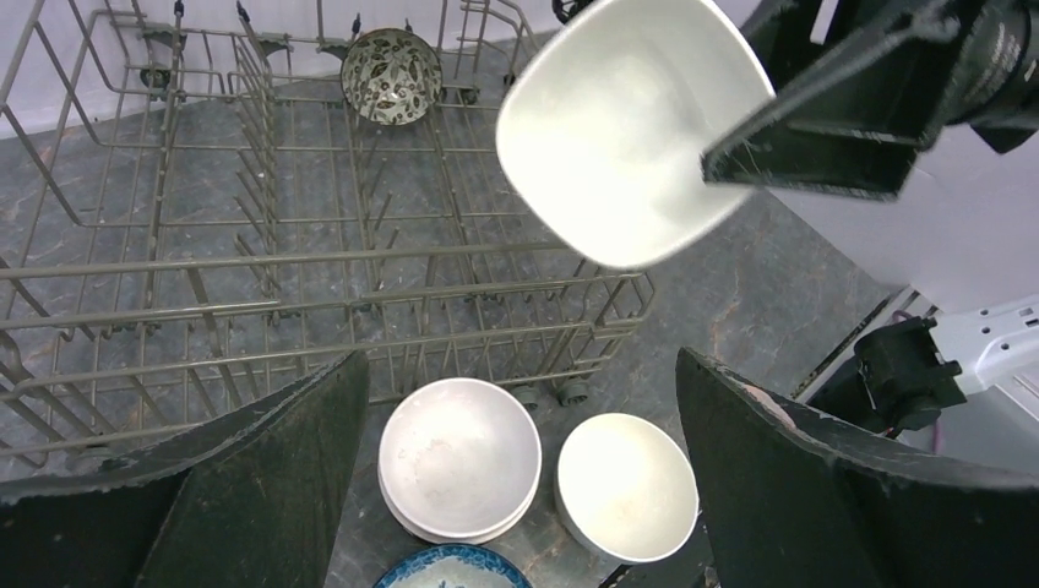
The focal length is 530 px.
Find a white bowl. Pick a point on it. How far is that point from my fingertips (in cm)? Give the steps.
Where the fingertips would meet: at (520, 362), depth ~ 14.9 cm
White bowl: at (625, 483), depth ~ 46.5 cm
Forward = object depth - fingertip depth = 46.5 - 14.9 = 31.6 cm
Right of the fingertips ~ 8.8 cm
Down from the fingertips ~ 14.6 cm
Straight-line distance = sqrt(forward**2 + right**2 + down**2) = sqrt(31.6**2 + 8.8**2 + 14.6**2) = 35.9 cm
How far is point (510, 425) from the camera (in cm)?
39.7
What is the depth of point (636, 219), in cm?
23.9
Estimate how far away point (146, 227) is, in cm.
52.9
